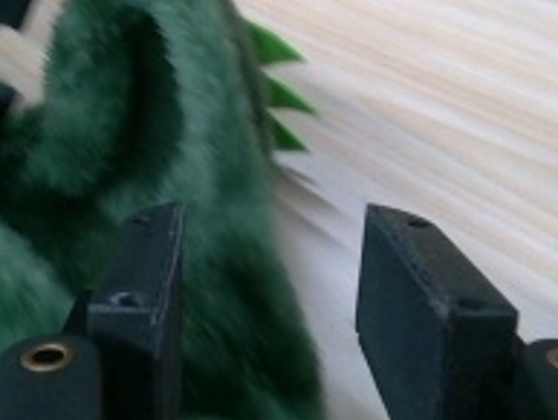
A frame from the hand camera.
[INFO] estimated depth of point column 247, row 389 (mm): 109
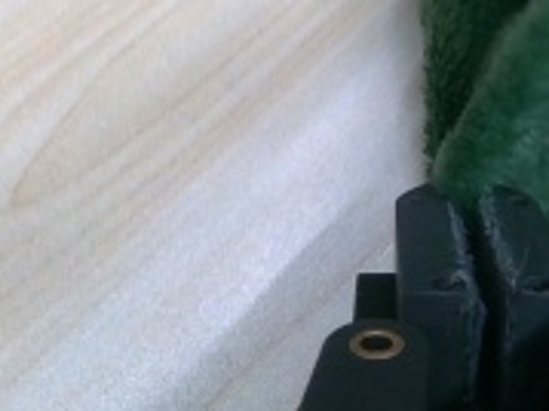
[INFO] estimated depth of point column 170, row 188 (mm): 128
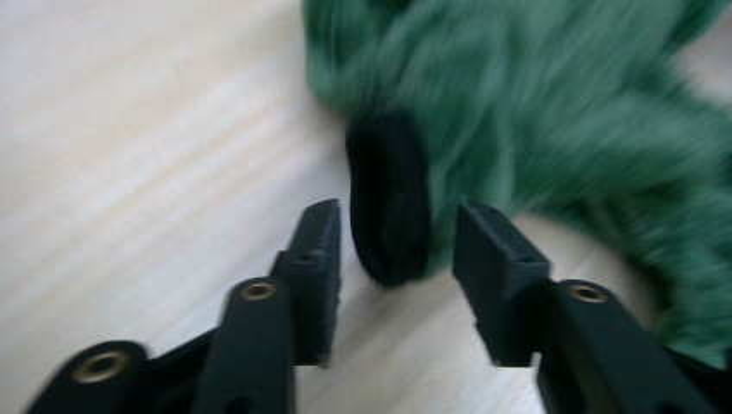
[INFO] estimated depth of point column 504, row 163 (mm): 114
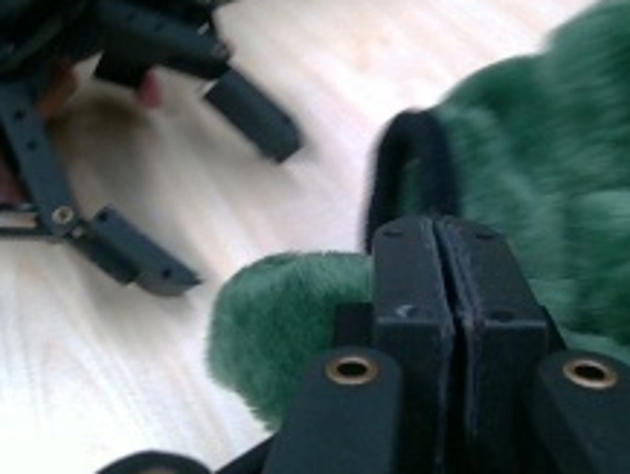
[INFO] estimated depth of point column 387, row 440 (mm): 59
